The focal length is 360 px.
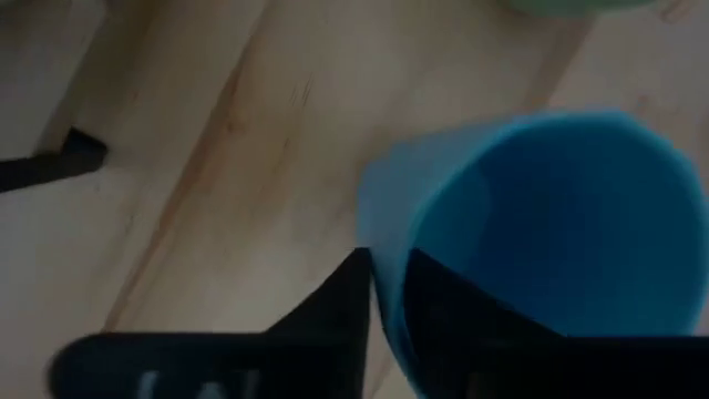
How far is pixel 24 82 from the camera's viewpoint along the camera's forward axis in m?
0.10

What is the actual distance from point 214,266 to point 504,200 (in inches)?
5.33

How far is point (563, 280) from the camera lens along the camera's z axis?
13.0cm

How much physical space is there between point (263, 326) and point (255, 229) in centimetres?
4.9

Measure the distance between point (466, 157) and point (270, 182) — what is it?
0.10m

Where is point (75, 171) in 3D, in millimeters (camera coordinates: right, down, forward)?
(-100, -11, 127)

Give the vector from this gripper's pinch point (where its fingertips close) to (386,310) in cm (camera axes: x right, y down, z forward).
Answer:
(-0.3, 0.6, -2.5)

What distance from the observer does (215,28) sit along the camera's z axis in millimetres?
144

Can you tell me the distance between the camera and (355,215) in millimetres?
173

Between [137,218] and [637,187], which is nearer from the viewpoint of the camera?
[637,187]

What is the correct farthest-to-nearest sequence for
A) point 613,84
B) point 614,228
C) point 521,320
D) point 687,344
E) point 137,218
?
point 613,84, point 137,218, point 614,228, point 521,320, point 687,344

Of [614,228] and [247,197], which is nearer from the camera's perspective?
[614,228]

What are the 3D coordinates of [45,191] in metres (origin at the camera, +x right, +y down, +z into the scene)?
(-0.125, -0.005, 0.143)

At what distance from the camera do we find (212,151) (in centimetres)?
15.3

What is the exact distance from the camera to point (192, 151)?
5.97 inches

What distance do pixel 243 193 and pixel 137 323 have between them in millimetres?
77

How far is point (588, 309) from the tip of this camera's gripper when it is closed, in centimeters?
6.9

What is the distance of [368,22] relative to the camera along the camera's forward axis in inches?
6.17

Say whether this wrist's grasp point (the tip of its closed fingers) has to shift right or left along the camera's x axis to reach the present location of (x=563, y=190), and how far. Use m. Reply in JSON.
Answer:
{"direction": "right", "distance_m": 0.063}

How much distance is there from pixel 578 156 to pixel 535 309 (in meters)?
0.06

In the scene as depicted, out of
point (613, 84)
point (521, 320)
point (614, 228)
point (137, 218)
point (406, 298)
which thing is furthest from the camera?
point (613, 84)

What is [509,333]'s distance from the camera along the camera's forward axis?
0.192ft

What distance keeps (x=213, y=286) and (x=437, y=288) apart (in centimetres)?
12.4

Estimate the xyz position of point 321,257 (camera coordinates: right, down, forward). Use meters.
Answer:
(-0.017, 0.026, 0.174)

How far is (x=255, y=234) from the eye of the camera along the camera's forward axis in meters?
0.17

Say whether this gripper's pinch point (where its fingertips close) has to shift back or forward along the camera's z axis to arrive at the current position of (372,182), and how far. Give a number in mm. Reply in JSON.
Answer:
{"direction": "forward", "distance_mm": 47}

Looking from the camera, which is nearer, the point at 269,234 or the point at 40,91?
the point at 40,91
